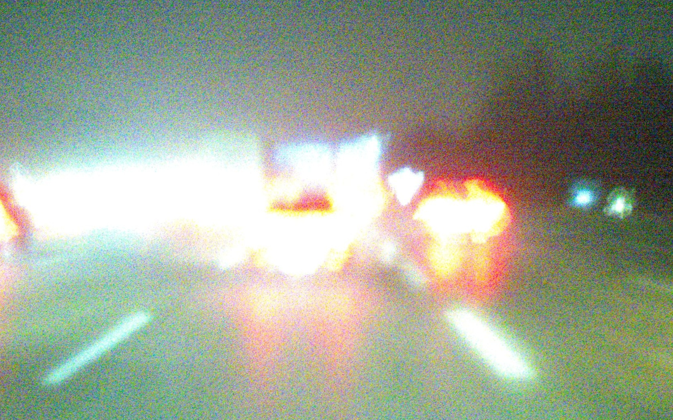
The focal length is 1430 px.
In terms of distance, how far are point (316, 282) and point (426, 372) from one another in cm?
959

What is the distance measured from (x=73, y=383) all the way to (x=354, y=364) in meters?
2.57

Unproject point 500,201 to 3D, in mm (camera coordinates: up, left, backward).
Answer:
(233, -4692, -40842)

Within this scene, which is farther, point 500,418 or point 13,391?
point 13,391

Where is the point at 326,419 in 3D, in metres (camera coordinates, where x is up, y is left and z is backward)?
(-1.37, 0.07, -9.41)

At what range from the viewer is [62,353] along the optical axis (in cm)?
1317

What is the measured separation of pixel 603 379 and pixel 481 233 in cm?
2951

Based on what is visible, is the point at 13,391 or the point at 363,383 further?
the point at 363,383

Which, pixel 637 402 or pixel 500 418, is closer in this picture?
pixel 500 418

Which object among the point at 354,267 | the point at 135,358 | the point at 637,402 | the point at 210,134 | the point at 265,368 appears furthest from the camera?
the point at 210,134

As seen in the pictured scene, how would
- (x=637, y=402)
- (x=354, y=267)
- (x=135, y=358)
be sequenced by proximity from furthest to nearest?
(x=354, y=267) > (x=135, y=358) > (x=637, y=402)

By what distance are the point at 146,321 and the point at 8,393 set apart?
6.07 meters

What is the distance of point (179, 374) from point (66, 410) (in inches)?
75.4

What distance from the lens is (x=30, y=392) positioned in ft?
35.2

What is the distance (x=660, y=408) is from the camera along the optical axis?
1004cm

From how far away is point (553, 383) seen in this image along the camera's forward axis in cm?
1140

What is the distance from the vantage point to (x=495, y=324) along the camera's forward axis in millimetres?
16111

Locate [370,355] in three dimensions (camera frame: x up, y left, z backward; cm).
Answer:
(-134, -32, -1325)

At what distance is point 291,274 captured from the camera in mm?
21435

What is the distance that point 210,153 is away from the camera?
194 feet

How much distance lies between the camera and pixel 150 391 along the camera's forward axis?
10794 mm

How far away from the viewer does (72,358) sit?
42.6 feet

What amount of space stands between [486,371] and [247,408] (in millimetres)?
2853
